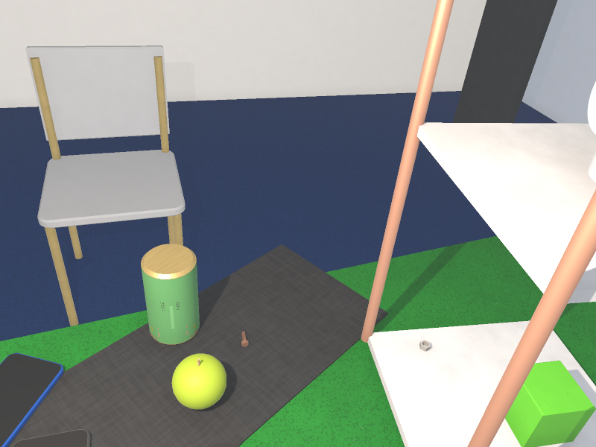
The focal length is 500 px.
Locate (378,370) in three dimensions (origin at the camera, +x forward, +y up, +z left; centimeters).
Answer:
(64.5, -19.0, -10.4)

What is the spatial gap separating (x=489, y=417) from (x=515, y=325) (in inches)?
14.91

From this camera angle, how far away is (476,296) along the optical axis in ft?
2.57

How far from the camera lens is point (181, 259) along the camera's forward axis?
608mm

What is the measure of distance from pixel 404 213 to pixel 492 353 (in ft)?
6.21

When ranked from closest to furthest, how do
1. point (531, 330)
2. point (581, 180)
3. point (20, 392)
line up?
point (531, 330) < point (581, 180) < point (20, 392)

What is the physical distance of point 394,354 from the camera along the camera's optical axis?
2.153 ft

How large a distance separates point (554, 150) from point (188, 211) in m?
2.06

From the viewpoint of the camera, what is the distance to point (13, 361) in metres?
0.60

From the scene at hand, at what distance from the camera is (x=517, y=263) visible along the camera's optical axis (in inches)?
33.95

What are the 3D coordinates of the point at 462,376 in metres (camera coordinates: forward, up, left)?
(0.636, -0.195, -0.209)

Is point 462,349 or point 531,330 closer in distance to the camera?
point 531,330

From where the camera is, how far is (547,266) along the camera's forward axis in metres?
0.33

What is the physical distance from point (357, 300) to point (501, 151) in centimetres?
35.4

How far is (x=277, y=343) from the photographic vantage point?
26.39 inches

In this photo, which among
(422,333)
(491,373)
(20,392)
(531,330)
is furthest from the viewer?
(422,333)

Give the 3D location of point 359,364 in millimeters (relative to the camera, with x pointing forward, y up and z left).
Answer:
(656, -186, -81)

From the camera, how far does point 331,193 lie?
262.9 cm

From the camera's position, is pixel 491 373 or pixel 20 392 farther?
pixel 491 373

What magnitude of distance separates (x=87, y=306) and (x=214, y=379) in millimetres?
1461

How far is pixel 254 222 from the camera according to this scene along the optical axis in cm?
236.0

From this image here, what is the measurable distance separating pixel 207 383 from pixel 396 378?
0.24 meters

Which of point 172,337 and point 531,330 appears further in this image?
point 172,337
